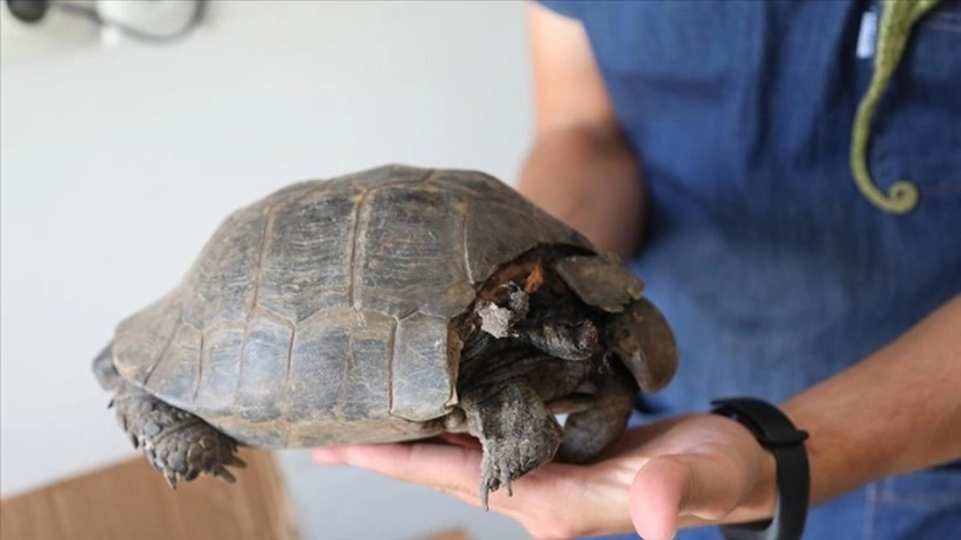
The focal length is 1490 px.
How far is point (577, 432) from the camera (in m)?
0.665
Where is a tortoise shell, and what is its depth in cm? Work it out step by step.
Location: (331, 305)
Edge pixels: (144, 388), (546, 213)
Apparent span = sqrt((546 - 144)^2 + (388 - 213)^2) = 438 px
Physical span ≈ 18.5 cm
Depth = focal length * physical span / apparent span = 1490 * 18.5 / 438 = 62.9 cm
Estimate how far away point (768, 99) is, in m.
0.761
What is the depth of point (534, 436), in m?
0.604
